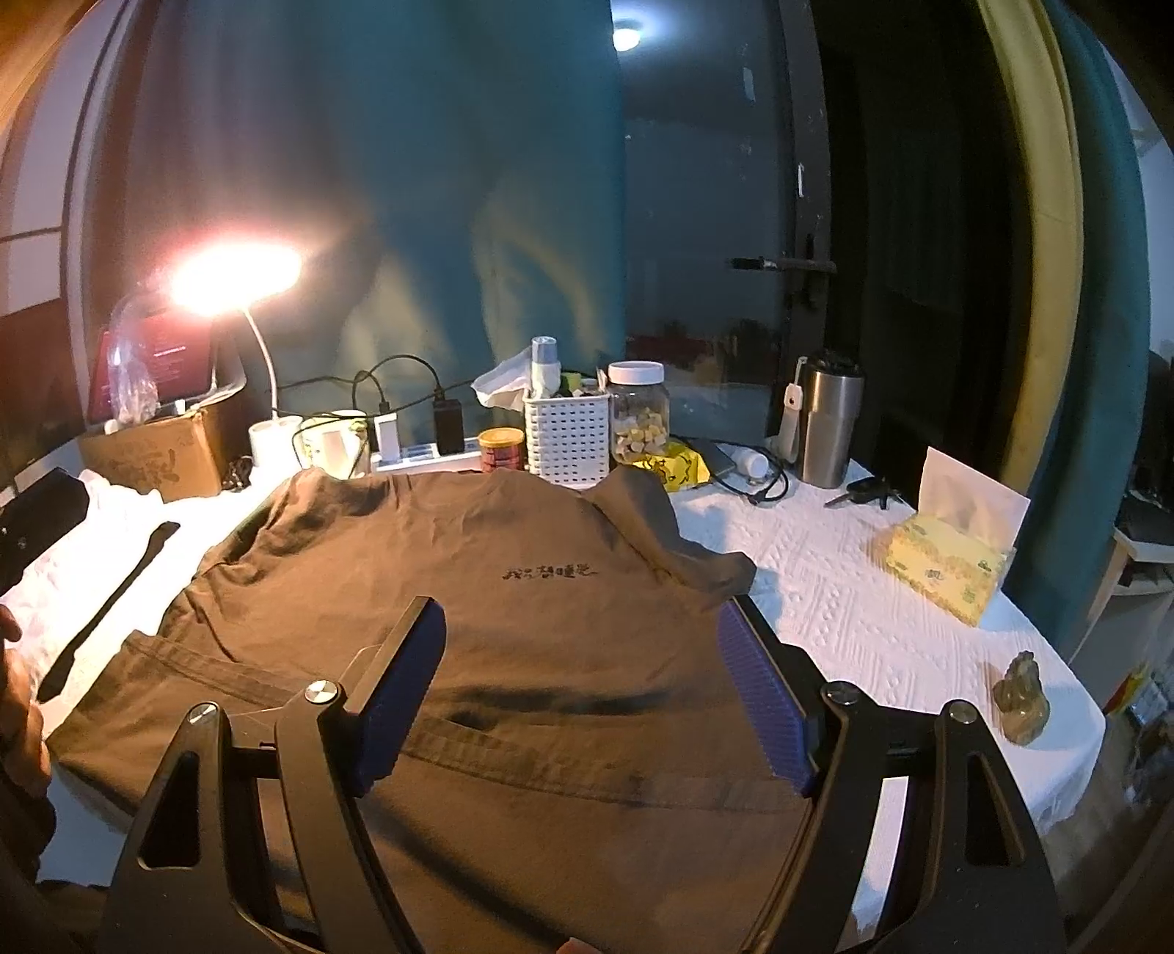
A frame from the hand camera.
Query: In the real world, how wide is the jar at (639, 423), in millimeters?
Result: Best guess: 68 mm.
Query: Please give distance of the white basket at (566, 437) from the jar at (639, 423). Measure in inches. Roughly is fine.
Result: Roughly 3 in in a straight line.
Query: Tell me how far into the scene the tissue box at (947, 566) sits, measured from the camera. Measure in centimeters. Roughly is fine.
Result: About 29 cm.
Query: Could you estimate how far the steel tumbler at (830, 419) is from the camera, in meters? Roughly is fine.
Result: Estimated at 0.49 m.
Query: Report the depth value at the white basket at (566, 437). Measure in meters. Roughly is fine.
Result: It's roughly 0.52 m from the lens.
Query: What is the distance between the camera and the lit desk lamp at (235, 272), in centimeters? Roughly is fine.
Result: Looks like 38 cm.
